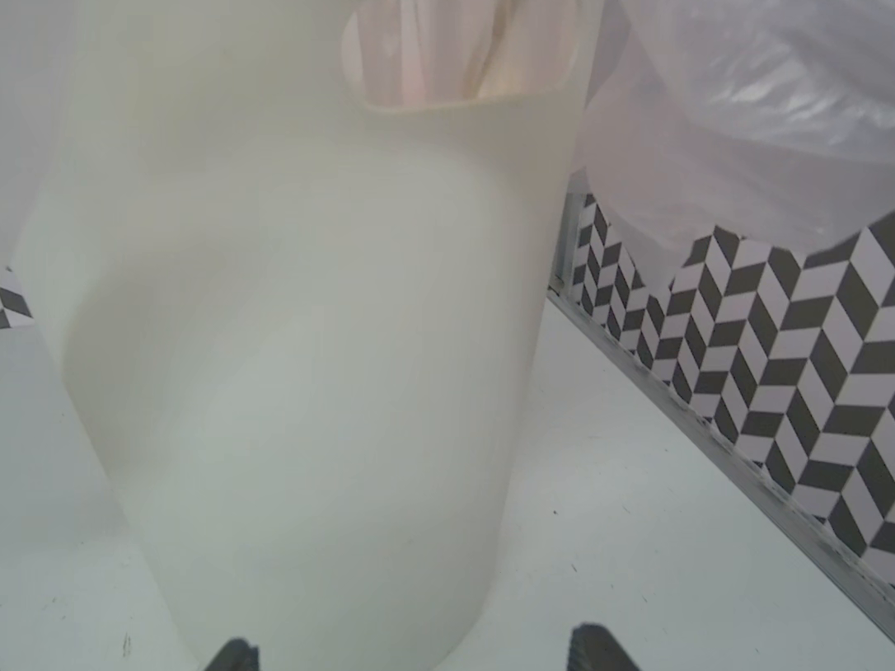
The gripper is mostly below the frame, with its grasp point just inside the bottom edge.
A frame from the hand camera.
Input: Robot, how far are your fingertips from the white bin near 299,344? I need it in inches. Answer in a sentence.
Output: The separation between the fingertips and the white bin near 299,344 measures 2.5 inches.
